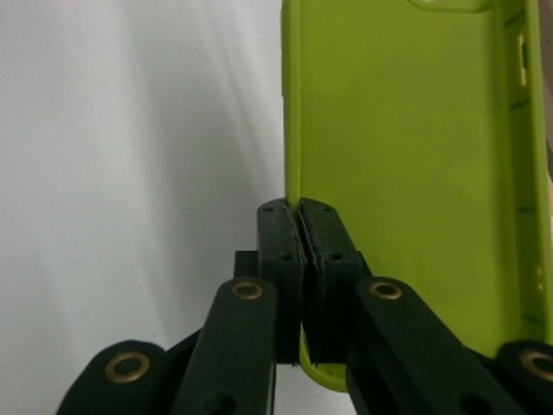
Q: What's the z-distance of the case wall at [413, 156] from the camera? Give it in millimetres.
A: 104 millimetres
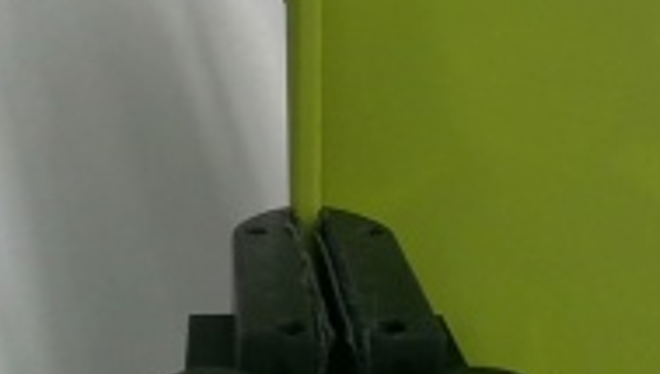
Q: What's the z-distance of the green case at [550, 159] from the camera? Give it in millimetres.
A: 107 millimetres
